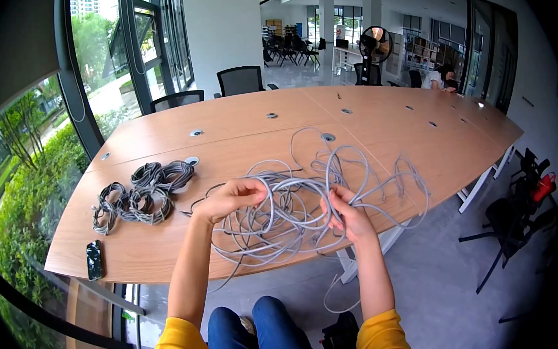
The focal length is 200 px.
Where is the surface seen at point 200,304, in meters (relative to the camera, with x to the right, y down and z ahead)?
(-0.135, 0.235, 0.285)

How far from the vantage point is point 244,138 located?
0.869 metres

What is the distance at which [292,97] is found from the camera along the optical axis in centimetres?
123.2

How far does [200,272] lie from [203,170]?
0.477 meters

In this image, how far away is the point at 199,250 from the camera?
11.74 inches

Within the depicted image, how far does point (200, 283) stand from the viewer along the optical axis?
0.955ft

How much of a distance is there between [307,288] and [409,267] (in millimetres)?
687

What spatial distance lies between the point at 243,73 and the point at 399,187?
181.1cm

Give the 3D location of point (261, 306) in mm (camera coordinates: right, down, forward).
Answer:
(-53, 432, 558)

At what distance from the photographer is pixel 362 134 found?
90.4cm

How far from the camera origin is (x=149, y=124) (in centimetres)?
107.8

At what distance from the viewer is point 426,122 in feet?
3.634

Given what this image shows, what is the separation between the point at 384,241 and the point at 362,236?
536mm

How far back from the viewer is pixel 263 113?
3.527 ft

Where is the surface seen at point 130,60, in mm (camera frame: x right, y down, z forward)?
(-1611, -1239, 1492)

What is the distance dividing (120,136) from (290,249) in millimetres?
1250

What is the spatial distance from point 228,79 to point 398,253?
2.111 meters

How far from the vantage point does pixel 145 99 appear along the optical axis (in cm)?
179.4
